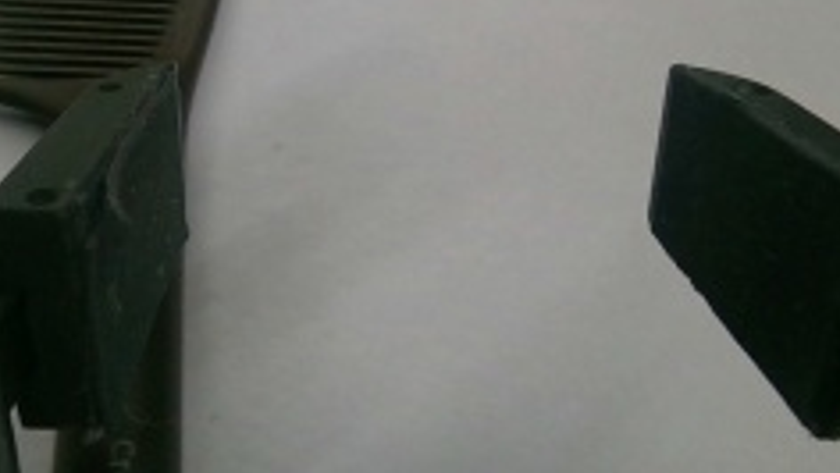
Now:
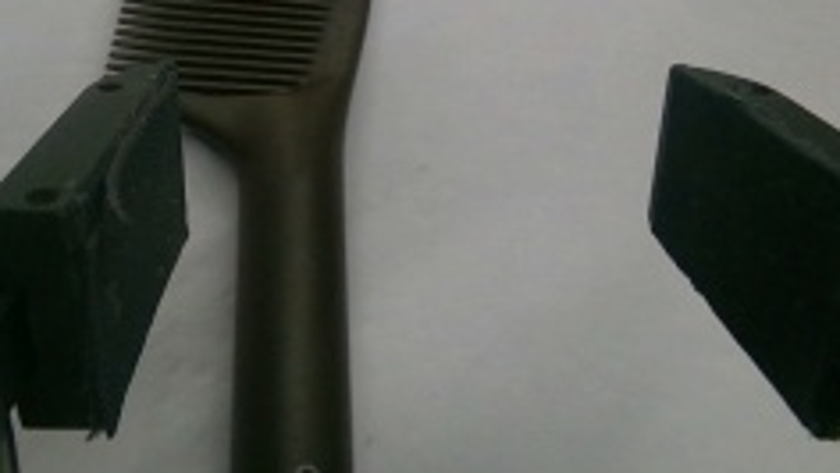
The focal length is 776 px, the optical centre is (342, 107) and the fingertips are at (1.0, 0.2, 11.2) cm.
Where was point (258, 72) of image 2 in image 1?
[100, 58]
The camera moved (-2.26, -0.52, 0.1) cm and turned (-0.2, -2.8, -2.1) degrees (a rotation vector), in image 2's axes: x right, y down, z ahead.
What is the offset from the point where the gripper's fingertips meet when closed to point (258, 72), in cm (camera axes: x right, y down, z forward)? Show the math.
In image 1: (100, 58)
Lens distortion: small
Corrected for the turn = (100, 58) rotated by (0.2, 2.8, 2.1) degrees = (143, 48)
Shift in x = 143 - 258 = -115 px
Pixels from centre = 143 - 342 = -199 px
Depth = (focal length * move right - pixels from centre * move ahead) / shift = (776 * (-2.26) - (-199) * 0.1) / (-115) = (-1753.76 - (-19.9)) / (-115) = -1733.86 / (-115) = 15.1 cm
Right of the camera = (x - centre x) * depth / focal length = (258 - 342) * 15.1 / 776 = -1.6 cm
Down from the camera = (y - centre y) * depth / focal length = (72 - 107) * 15.1 / 776 = -0.7 cm
Offset = (right, down, depth) - fingertips = (-1.6, -0.7, 15.1) - (1.0, 0.2, 11.2) = (-2.6, -0.9, 3.9) cm
If I closed now, would that point be between the fingertips? no
